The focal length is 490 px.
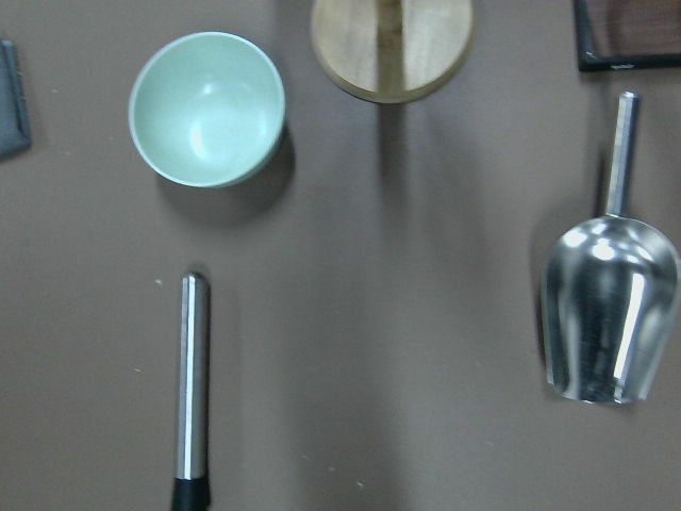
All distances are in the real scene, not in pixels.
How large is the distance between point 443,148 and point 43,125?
393 mm

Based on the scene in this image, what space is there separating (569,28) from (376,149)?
0.659 ft

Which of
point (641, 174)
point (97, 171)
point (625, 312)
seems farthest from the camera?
point (97, 171)

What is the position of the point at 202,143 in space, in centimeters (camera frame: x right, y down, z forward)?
(-13.0, -10.4, 46.1)

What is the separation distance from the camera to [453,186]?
430 mm

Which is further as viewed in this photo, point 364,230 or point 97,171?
point 97,171

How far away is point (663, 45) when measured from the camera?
41.7cm

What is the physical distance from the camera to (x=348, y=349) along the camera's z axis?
1.399ft

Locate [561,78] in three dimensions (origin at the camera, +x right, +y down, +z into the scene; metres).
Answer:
(0.192, -0.153, 0.429)

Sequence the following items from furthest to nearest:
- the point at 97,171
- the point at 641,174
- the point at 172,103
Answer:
the point at 97,171 > the point at 172,103 > the point at 641,174

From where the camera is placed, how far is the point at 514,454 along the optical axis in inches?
15.74

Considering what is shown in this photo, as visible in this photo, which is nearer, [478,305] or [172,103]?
[478,305]

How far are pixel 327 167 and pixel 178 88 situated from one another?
152 millimetres

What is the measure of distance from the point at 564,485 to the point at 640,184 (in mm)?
254

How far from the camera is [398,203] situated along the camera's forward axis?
435mm

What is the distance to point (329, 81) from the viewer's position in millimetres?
457

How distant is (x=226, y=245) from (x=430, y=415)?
0.234 meters

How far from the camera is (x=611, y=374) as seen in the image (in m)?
0.375

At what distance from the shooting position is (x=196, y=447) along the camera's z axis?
420 millimetres

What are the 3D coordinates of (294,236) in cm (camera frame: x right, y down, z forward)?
(-4.3, -1.5, 44.4)

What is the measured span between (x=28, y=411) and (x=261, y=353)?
0.230 m

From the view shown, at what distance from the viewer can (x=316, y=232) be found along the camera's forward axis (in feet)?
1.450

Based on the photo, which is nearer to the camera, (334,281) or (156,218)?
(334,281)
